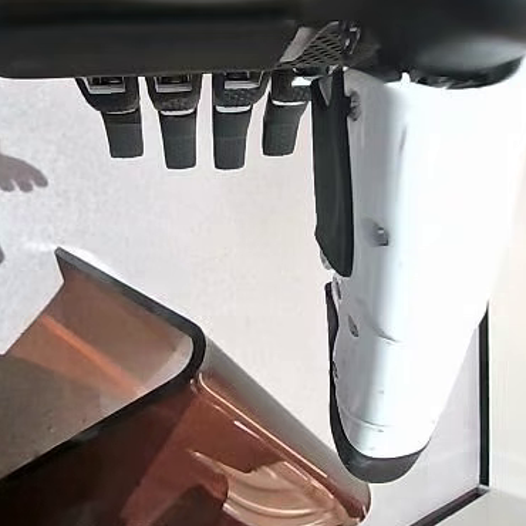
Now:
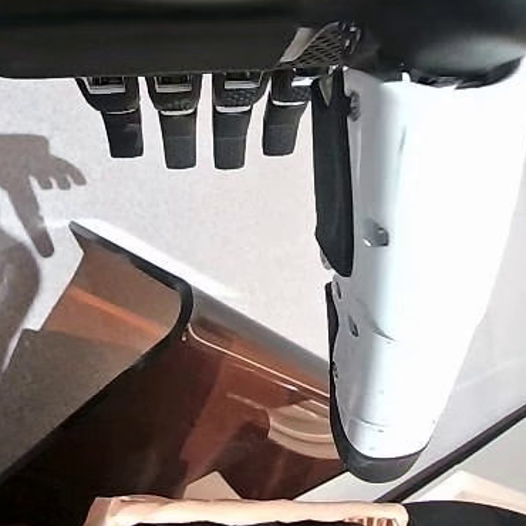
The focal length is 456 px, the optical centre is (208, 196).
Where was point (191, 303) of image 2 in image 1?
[203, 347]
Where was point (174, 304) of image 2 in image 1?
[183, 347]
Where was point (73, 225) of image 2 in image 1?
[59, 251]
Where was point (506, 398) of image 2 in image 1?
[434, 493]
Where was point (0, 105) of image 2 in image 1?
[13, 121]
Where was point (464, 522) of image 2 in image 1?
out of view
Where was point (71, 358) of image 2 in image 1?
[29, 391]
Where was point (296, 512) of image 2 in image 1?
out of view
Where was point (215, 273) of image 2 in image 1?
hidden
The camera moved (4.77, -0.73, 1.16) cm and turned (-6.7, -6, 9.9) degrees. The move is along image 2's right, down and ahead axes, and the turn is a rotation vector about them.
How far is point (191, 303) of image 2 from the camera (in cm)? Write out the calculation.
Same point in image 1: (203, 347)
Lens distortion: small
Without the rotation = (203, 347) rotated by (6.7, 6, -9.9) degrees = (271, 285)
Parallax in x = 271 − 191 = 80 px
Pixels from centre = 271 − 208 = 63 px
Depth = (focal length × move right − pixels from centre × move ahead) / parallax = (456 × 4.77 − 63 × 1.16) / 80 = (2175.12 − 73.08) / 80 = 2102.04 / 80 = 26.3 cm
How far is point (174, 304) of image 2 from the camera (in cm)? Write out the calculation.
Same point in image 1: (183, 347)
Lens distortion: small
Without the rotation = (183, 347) rotated by (6.7, 6, -9.9) degrees = (252, 288)
Parallax in x = 252 − 174 = 78 px
Pixels from centre = 252 − 208 = 44 px
Depth = (focal length × move right − pixels from centre × move ahead) / parallax = (456 × 4.77 − 44 × 1.16) / 78 = (2175.12 − 51.04) / 78 = 2124.08 / 78 = 27.2 cm
